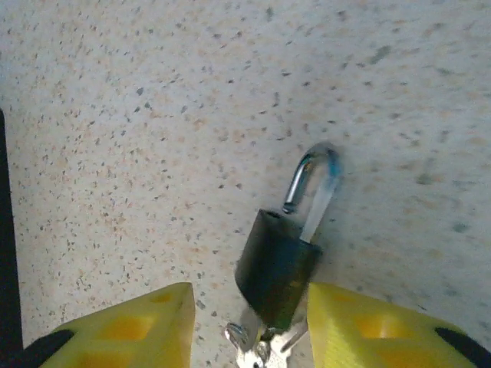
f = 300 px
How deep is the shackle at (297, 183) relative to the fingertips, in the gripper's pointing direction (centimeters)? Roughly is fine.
3 centimeters.
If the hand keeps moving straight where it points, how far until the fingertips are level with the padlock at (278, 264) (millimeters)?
8 millimeters.
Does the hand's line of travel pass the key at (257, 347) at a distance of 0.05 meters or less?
Yes.
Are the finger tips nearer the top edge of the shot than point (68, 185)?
No.
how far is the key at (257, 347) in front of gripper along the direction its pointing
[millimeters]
10 millimeters.
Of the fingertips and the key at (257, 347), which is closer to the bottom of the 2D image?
The key at (257, 347).
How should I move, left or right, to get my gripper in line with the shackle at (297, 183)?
Right.
